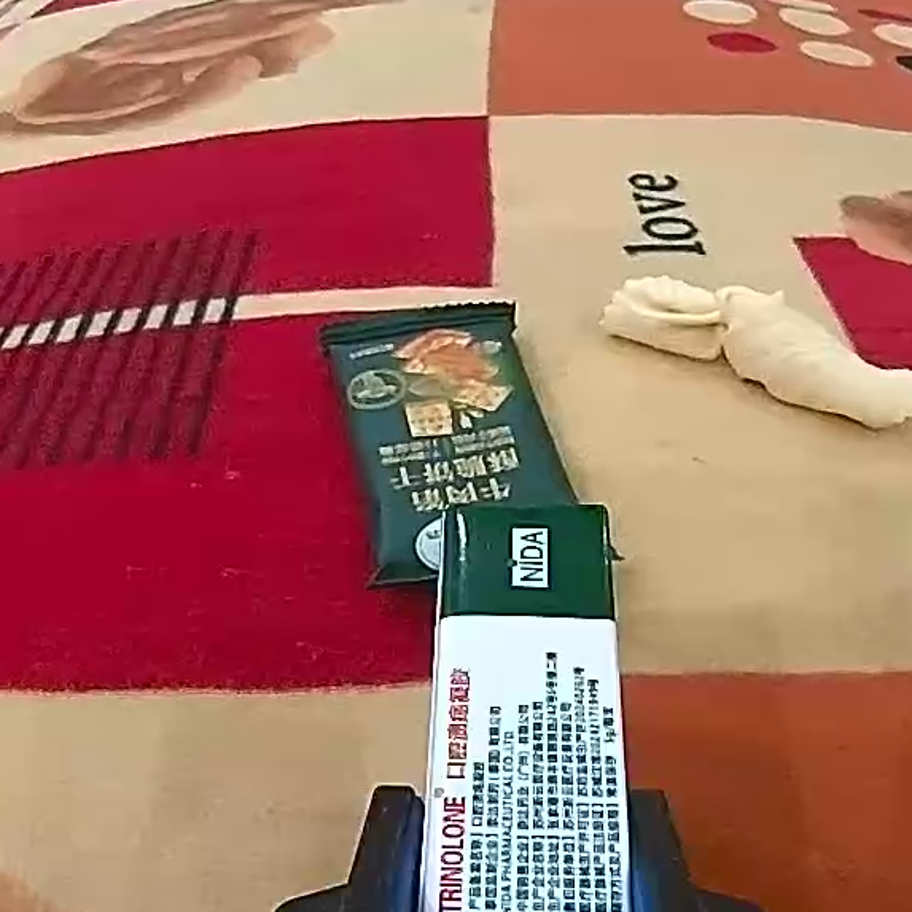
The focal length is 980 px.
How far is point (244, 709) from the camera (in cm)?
19.0
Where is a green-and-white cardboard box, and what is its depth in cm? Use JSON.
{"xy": [527, 774], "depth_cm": 11.1}
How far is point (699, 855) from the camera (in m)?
0.17
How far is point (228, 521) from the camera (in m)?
0.22
